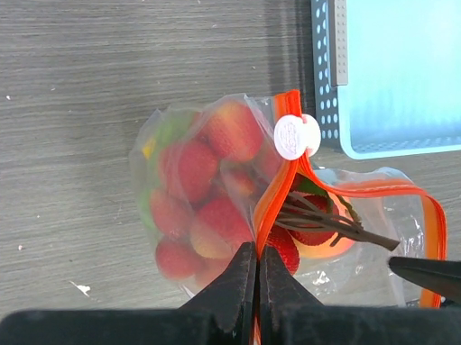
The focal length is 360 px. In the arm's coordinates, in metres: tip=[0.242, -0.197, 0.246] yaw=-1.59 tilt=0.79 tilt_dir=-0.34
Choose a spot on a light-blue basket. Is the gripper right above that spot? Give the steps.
Light-blue basket: at (421, 72)
Spot straight below the gripper: (190, 196)
Error right in the picture ~ 0.267 m
Error up in the picture ~ 0.144 m
Picture right, in the arm's axes = (cos(yaw), sin(yaw)) = (cos(-1.59), sin(-1.59)) = (-0.019, -1.000)
Picture up, in the arm's axes = (-sin(yaw), cos(yaw)) = (1.000, -0.019)
Move = error right * picture right + error up * picture up = 0.267 * (-0.019, -1.000) + 0.144 * (1.000, -0.019) = (0.139, -0.270) m
New position = tip + move = (0.242, -0.197) + (0.139, -0.270) = (0.381, -0.467) m
Length of the move = sqrt(0.139**2 + (-0.270)**2) = 0.304 m
Lined up (within 0.02 m)? 0.304 >= 0.02, so no
